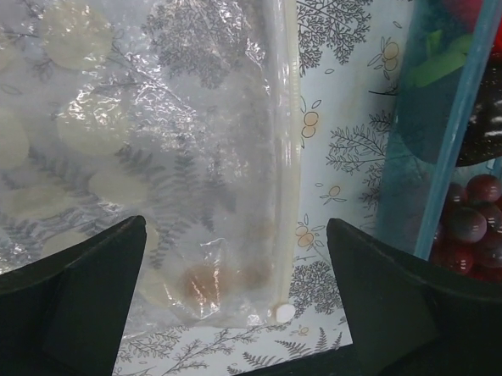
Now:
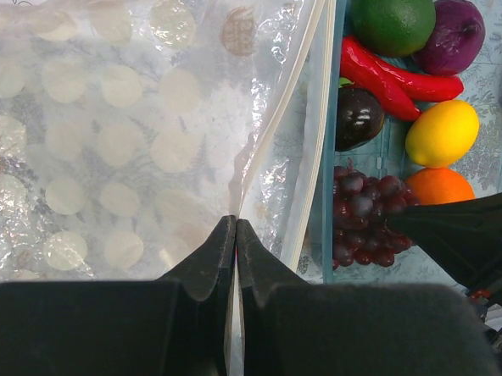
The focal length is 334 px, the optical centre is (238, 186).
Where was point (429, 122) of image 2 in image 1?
out of view
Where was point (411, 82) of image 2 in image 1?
out of view
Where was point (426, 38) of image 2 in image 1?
out of view
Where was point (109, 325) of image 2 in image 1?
on the gripper
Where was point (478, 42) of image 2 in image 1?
out of view
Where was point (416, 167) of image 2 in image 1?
out of view
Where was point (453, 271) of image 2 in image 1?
out of view
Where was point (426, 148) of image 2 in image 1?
out of view
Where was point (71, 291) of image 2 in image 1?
on the gripper
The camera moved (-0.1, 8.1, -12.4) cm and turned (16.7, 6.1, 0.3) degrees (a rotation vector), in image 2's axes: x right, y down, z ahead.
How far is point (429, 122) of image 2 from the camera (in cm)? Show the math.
Same point in image 1: out of view, so can't triangulate
Estimated depth: about 35.9 cm
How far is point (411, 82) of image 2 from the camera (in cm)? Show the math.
Same point in image 1: out of view, so can't triangulate
Estimated depth: about 34.8 cm
